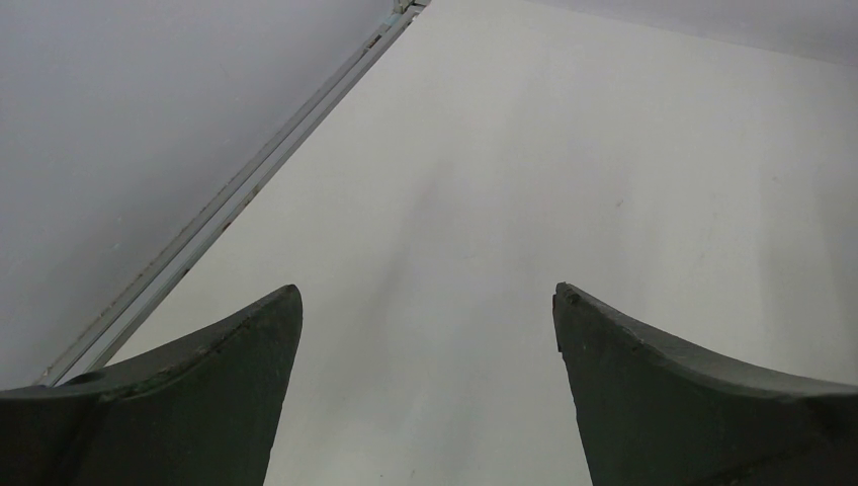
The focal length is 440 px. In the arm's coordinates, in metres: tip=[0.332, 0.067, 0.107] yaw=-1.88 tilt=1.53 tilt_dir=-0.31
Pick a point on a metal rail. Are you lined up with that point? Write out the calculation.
Metal rail: pixel (233, 192)
Where the gripper would land if it went straight down: (430, 395)
Gap right in the picture ≈ -0.159 m
Gap up in the picture ≈ 0.168 m
Picture right, in the arm's axes = (cos(yaw), sin(yaw)) = (cos(-1.88), sin(-1.88)) = (-0.304, -0.953)
Picture up, in the arm's axes = (-sin(yaw), cos(yaw)) = (0.953, -0.304)
Move = gap right × picture right + gap up × picture up = -0.159 × (-0.304, -0.953) + 0.168 × (0.953, -0.304) = (0.208, 0.100) m
New position = tip + move = (0.332, 0.067) + (0.208, 0.100) = (0.540, 0.167) m
Length of the move = √(0.208² + 0.100²) = 0.231 m
Lined up (within 0.02 m)? 0.231 ≥ 0.02, so no
